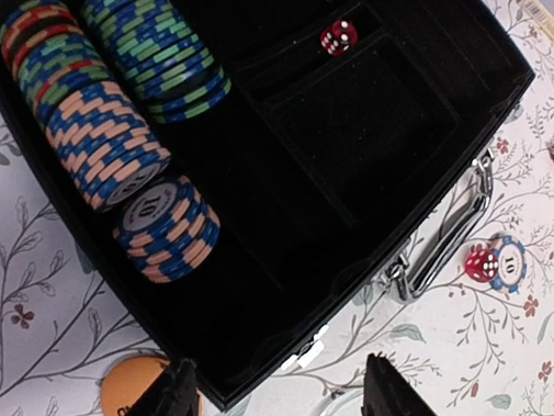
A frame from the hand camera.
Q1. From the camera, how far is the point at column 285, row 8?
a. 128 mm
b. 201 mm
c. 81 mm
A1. b

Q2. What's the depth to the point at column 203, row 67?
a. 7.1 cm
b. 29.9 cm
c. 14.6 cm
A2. c

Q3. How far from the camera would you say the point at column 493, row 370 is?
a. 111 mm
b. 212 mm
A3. b

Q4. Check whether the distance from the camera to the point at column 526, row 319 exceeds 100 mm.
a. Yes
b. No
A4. a

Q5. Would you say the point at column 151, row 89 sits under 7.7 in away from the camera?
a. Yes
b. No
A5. a

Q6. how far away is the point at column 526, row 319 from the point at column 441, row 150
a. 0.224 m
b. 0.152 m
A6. b

